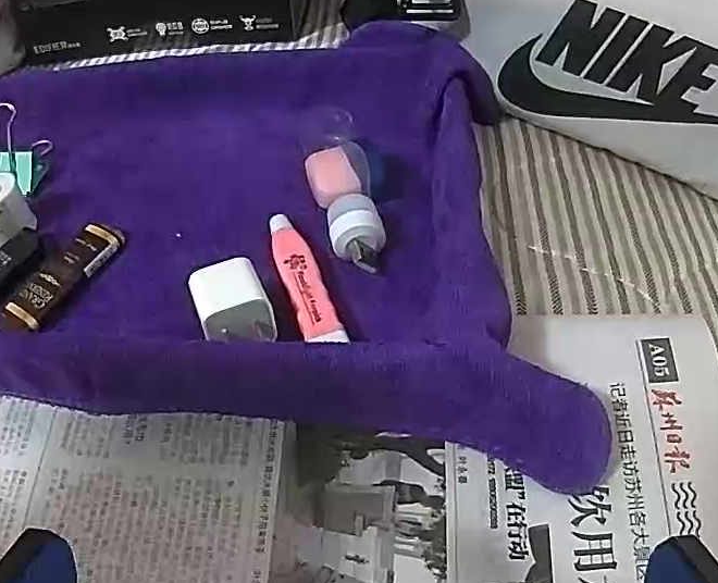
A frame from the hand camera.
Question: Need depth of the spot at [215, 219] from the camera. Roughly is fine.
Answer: 32 centimeters

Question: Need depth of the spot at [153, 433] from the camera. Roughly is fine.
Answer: 25 centimeters

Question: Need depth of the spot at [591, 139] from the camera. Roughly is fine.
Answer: 34 centimeters

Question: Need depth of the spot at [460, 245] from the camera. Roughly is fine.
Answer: 26 centimeters

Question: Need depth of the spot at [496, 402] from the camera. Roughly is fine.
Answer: 22 centimeters

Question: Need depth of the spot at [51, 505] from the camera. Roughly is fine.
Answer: 23 centimeters

